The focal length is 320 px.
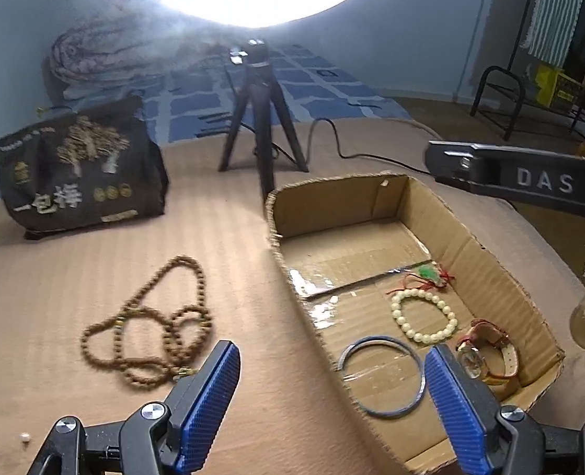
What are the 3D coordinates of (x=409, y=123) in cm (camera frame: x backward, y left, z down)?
(-62.0, -23.9, -24.7)

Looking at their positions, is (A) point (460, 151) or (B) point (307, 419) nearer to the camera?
(A) point (460, 151)

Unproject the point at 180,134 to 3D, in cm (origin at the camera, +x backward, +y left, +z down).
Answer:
(-56.8, 21.6, -19.9)

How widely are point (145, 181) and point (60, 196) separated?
12.2cm

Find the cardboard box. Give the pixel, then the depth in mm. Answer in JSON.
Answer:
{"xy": [490, 262], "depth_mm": 251}

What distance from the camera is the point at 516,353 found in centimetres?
21.3

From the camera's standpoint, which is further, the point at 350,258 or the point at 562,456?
the point at 350,258

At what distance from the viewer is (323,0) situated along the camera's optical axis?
0.851 ft

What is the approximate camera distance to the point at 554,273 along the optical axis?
1.055 ft

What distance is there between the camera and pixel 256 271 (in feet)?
1.027

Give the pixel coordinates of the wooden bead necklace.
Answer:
(156, 324)

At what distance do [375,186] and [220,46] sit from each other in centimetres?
90.2

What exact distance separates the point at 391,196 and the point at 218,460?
0.311 m

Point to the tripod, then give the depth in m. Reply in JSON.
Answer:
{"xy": [258, 128], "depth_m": 0.342}

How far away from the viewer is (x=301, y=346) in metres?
0.253

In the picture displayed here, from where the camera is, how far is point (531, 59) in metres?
1.470

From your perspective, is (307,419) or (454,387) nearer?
(454,387)

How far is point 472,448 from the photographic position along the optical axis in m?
0.059

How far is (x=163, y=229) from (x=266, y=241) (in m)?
0.126

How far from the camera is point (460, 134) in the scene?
1441mm
